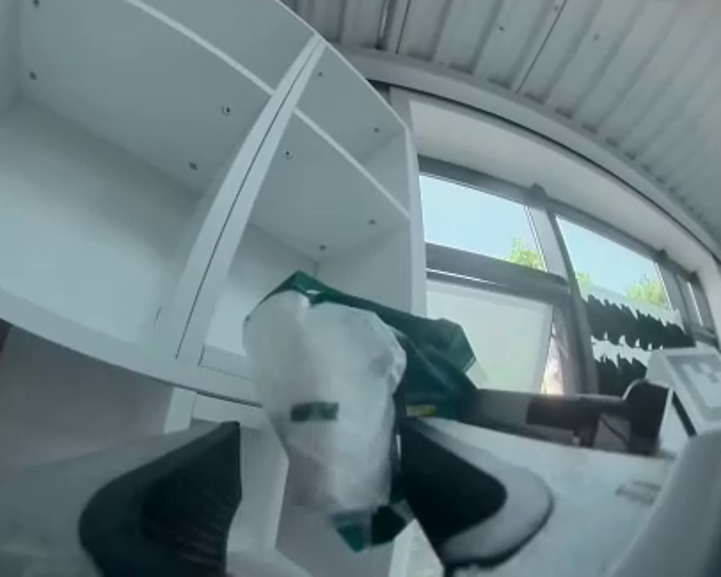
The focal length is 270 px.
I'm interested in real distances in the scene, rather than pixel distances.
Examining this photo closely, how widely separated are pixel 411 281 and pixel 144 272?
0.392 meters

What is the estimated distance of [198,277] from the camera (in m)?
0.161

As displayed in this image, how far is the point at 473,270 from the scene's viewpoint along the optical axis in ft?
3.608

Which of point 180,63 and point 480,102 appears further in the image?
point 480,102

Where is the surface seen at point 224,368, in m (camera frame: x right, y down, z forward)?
(-0.090, 0.055, 0.161)

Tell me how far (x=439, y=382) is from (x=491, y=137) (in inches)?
60.63

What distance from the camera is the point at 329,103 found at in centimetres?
53.4

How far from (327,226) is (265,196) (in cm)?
12.3

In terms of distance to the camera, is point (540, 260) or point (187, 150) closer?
point (187, 150)

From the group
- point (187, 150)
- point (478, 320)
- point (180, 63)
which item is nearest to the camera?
point (180, 63)

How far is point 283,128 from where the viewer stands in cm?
26.2

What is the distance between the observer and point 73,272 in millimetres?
233

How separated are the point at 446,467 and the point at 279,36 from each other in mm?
673

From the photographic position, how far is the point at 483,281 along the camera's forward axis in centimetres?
112.3

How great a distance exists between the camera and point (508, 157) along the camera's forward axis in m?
1.358

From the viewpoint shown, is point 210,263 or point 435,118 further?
point 435,118

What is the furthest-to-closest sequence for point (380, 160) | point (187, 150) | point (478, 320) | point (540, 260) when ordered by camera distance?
point (540, 260)
point (478, 320)
point (380, 160)
point (187, 150)

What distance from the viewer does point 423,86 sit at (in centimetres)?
115.5

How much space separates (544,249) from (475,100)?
861 mm

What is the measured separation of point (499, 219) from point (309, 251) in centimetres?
130.0

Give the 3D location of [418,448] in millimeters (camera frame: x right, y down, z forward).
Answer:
(23, 61, 95)

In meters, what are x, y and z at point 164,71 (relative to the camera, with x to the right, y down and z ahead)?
(-0.224, -0.265, 0.213)

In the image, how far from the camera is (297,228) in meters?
0.483
